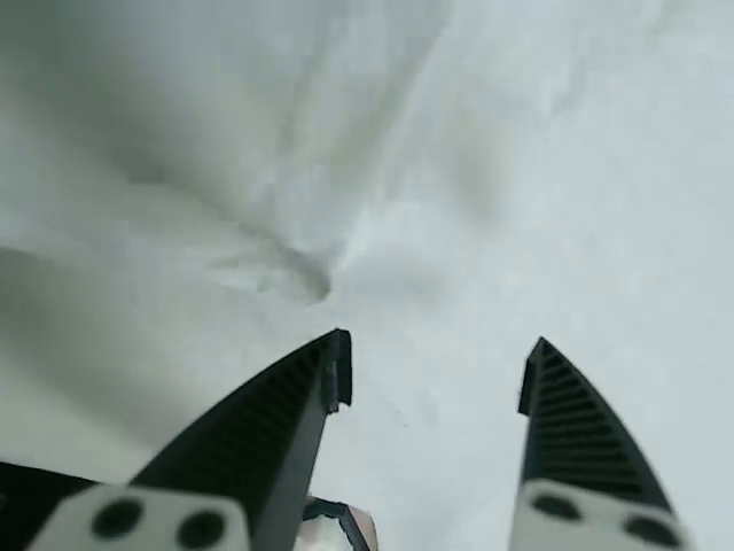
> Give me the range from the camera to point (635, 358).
Roughly 15 centimeters.
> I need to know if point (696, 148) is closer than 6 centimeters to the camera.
No.
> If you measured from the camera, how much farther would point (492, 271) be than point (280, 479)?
Roughly 5 centimeters.
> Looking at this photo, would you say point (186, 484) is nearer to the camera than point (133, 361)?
Yes.
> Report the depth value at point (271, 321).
Roughly 17 centimeters.
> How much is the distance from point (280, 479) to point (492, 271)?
Roughly 8 centimeters.
